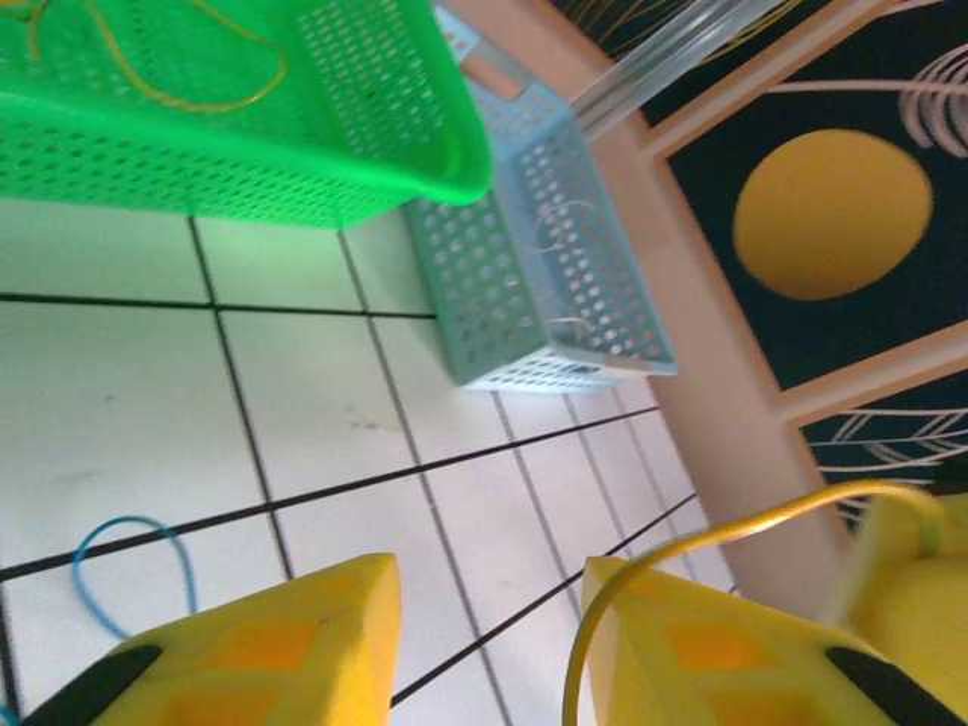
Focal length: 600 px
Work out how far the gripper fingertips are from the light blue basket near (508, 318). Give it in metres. Roughly 0.285 m
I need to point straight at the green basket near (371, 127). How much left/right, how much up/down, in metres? Left: 0.075 m and up: 0.039 m
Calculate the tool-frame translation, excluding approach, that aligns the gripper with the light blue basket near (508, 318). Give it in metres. Right: 0.014 m and down: 0.066 m
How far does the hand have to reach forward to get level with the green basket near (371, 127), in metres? Roughly 0.347 m
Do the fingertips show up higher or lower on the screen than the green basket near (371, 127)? Lower
